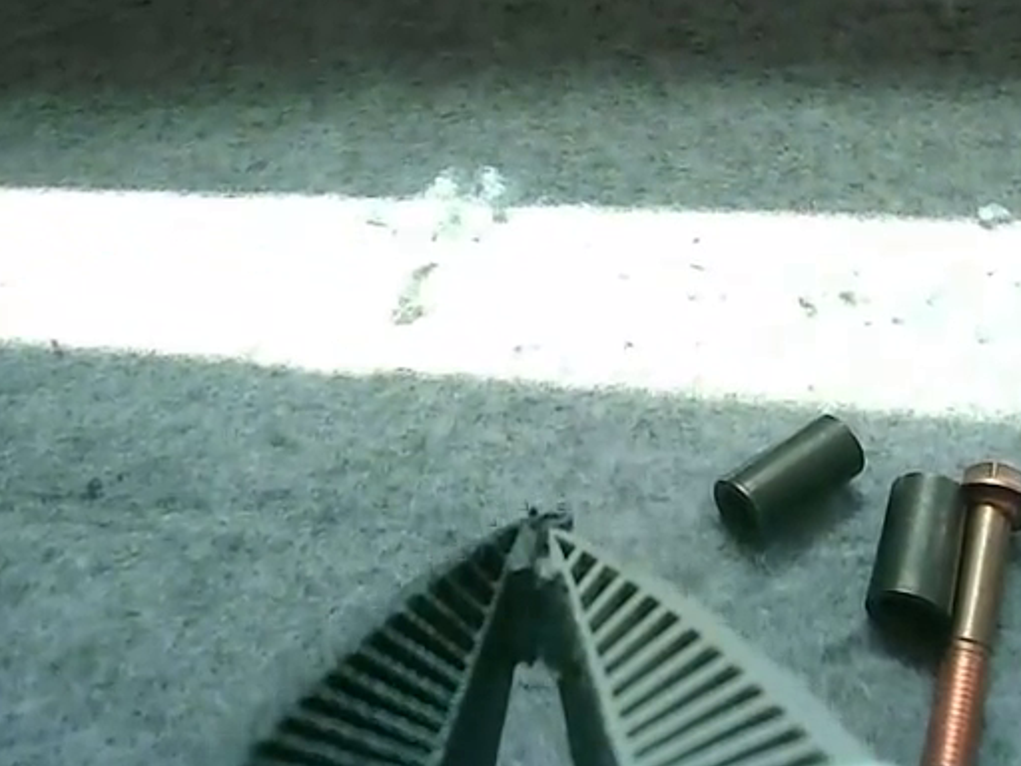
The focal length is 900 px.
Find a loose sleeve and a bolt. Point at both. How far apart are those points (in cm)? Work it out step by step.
Loose sleeve: pixel (790, 477), depth ≈ 21.3 cm
Bolt: pixel (976, 609), depth ≈ 19.7 cm
Gap in the image plane ≈ 4.5 cm
Depth gap = 21.3 - 19.7 = 1.6 cm
Total distance = √(gap in the image plane² + depth gap²) = √(4.5² + 1.6²) = 4.8 cm
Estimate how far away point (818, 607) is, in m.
0.208
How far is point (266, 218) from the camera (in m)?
0.299
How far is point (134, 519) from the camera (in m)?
0.225
